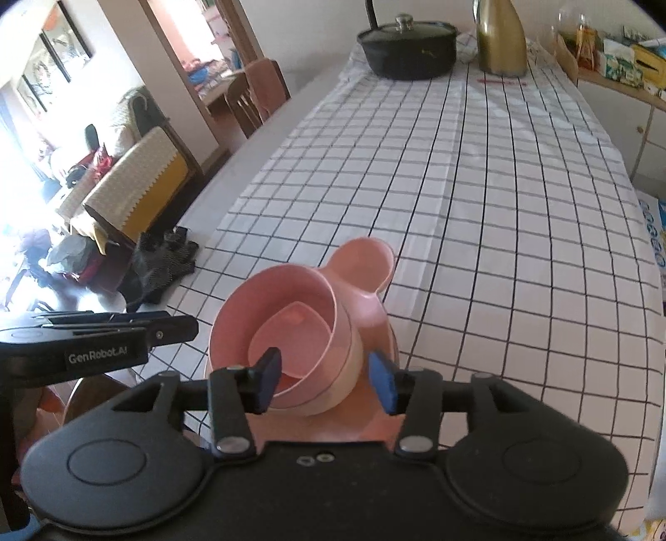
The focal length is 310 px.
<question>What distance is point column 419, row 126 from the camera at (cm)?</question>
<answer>51.8 cm.</answer>
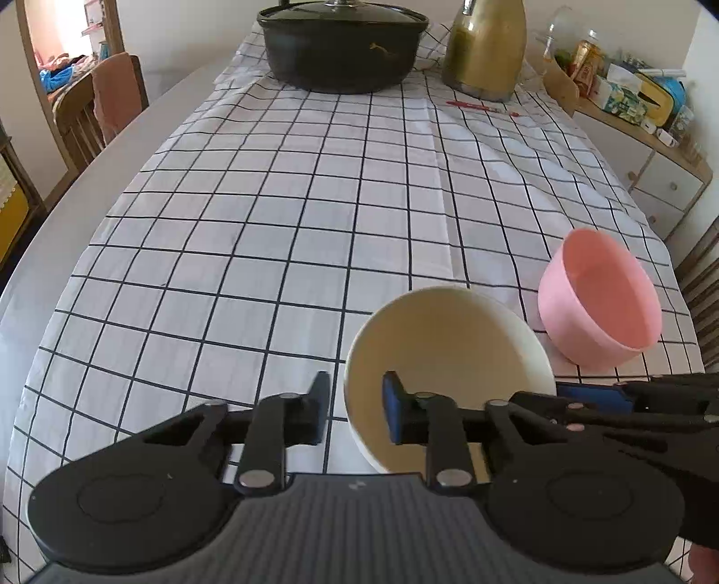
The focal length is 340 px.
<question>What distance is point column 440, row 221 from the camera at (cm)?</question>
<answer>29.7 cm.</answer>
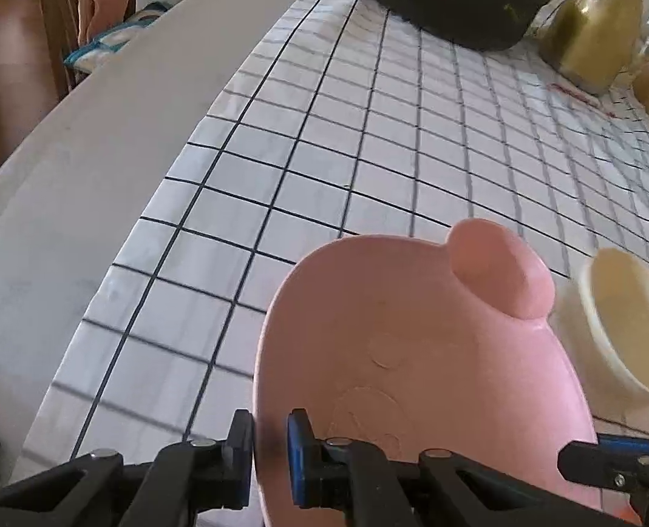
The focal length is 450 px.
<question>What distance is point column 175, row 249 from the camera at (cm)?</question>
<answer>25.5 cm.</answer>
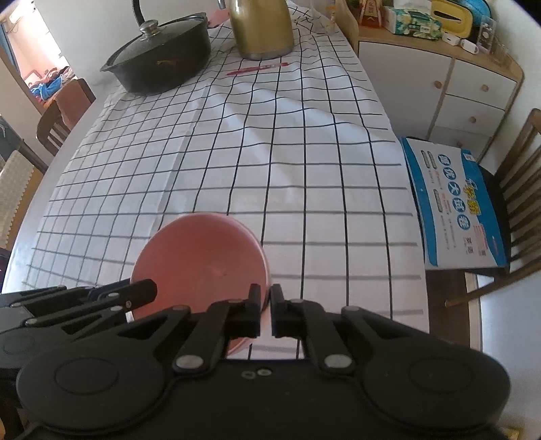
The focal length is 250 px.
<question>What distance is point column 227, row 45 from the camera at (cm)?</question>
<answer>55.5 cm.</answer>
